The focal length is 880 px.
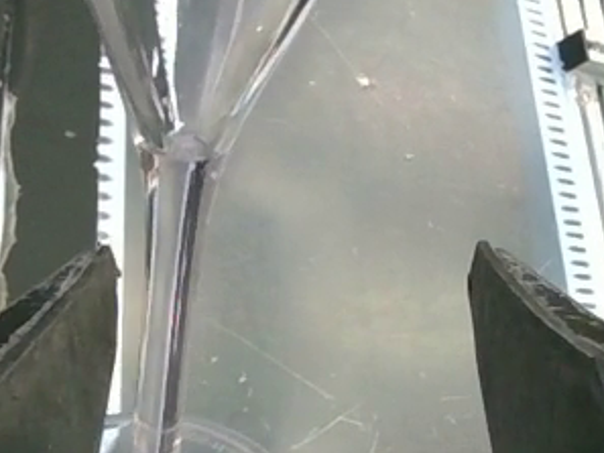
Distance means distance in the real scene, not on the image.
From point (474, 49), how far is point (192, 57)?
0.592 m

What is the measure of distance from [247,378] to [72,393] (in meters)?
0.374

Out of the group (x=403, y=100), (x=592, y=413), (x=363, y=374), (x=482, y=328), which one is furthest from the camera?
(x=403, y=100)

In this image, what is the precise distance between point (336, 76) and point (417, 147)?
76mm

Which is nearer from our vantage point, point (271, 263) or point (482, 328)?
point (482, 328)

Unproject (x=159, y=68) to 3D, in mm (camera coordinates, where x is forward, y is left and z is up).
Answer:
(110, 18, 20)

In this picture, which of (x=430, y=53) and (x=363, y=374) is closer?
(x=363, y=374)

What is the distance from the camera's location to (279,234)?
52.7 centimetres

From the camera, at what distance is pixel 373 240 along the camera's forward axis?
1.845 ft

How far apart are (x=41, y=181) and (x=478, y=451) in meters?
0.310

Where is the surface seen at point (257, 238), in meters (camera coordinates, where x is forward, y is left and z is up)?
(0.518, 0.026, -0.006)

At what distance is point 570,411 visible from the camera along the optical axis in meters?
0.097

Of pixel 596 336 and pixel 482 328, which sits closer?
pixel 596 336

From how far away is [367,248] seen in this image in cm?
55.7

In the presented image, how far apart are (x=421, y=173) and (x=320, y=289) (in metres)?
0.126

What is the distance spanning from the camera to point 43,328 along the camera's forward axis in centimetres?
10.6

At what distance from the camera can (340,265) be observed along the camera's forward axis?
543 mm

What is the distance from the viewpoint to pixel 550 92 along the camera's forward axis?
705 millimetres

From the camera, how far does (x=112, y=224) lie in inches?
18.63

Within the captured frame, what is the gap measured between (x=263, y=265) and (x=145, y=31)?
1.346 ft

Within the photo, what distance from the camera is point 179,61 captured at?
0.357ft

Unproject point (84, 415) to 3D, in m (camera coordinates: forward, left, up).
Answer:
(0.126, 0.031, -0.026)

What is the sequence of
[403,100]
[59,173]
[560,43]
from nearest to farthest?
[59,173], [403,100], [560,43]
